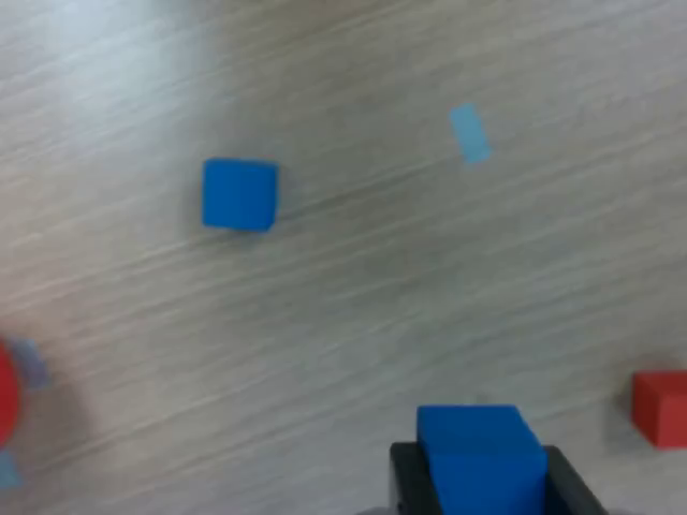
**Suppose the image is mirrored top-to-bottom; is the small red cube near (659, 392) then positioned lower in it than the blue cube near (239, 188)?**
no

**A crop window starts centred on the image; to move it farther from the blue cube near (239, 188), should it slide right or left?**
right

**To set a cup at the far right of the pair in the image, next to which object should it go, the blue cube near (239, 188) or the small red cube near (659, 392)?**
the small red cube

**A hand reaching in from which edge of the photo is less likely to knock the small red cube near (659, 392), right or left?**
left

